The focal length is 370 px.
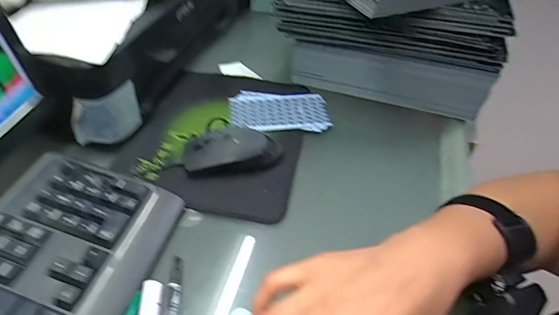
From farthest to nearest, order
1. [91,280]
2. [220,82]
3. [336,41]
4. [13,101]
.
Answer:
[220,82] > [336,41] > [13,101] > [91,280]

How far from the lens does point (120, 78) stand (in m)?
0.399

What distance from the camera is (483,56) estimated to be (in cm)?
46.5

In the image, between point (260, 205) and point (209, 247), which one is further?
point (260, 205)

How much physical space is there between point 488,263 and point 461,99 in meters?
0.286

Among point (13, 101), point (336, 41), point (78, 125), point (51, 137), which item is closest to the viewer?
point (13, 101)

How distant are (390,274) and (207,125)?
30.5cm

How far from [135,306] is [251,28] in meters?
0.578

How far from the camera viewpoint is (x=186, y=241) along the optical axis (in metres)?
0.350

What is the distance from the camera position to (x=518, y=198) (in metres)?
0.368

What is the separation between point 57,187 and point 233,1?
455 mm

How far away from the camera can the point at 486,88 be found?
1.611 ft

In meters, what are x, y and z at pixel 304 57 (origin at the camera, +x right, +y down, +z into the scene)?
(0.030, -0.135, 0.531)

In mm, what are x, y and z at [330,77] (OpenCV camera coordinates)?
(65, -110, 541)

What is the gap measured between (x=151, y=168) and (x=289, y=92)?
22.2 cm

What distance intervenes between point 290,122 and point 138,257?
25.9 cm

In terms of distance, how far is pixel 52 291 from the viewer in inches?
10.66

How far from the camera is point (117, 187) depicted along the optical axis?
35.4cm

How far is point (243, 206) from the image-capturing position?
0.390 meters

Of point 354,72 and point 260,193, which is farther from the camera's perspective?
point 354,72

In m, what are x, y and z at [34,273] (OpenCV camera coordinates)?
(-0.203, 0.095, 0.279)

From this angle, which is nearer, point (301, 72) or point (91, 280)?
point (91, 280)

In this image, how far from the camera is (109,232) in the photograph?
1.045 feet
